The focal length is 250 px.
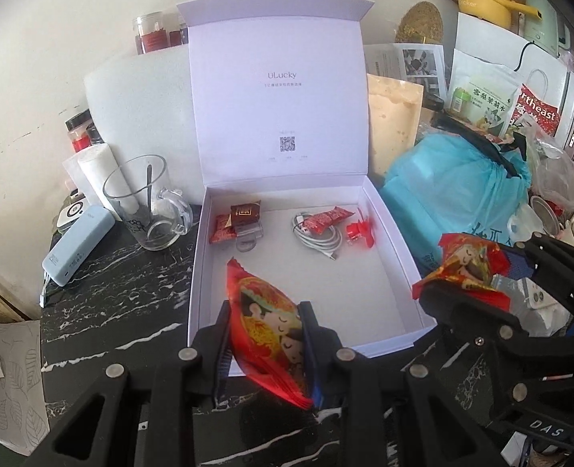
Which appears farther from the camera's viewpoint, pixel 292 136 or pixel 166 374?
pixel 292 136

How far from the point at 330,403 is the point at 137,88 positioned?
364 millimetres

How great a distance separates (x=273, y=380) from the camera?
79 millimetres

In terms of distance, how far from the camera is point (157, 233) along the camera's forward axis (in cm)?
28.4

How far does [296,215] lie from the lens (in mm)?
337

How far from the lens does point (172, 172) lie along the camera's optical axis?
315 millimetres

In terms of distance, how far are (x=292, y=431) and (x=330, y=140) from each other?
332 millimetres

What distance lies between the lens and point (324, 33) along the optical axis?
236 mm

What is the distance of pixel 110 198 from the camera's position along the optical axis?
0.219m

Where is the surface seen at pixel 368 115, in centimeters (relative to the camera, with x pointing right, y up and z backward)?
(11.4, 16.0, -29.5)

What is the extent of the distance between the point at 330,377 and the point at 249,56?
319 millimetres

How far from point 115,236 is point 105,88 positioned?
0.232m

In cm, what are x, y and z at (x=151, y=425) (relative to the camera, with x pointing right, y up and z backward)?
(-3.3, -4.8, -4.0)

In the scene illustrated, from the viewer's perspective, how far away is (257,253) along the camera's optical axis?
30.4cm

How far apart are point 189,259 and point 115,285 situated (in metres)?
0.115

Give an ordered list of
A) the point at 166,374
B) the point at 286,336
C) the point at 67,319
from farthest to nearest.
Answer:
the point at 67,319
the point at 286,336
the point at 166,374

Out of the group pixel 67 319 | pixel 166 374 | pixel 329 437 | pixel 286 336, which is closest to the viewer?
pixel 166 374

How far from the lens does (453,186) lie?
0.680 ft

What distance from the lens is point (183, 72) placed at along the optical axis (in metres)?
0.240

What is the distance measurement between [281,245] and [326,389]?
0.824 feet

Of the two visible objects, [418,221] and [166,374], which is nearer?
[166,374]

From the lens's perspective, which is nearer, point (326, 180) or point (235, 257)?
point (235, 257)

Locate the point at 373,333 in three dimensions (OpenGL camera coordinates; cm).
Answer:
(9.6, -10.7, -24.1)
